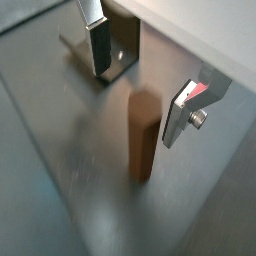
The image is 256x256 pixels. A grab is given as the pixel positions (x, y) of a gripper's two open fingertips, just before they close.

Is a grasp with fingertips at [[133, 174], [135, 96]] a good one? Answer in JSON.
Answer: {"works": true}

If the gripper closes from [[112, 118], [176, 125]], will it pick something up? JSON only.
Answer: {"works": true}

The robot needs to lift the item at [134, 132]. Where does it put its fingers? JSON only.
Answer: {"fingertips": [[118, 128], [169, 134]]}

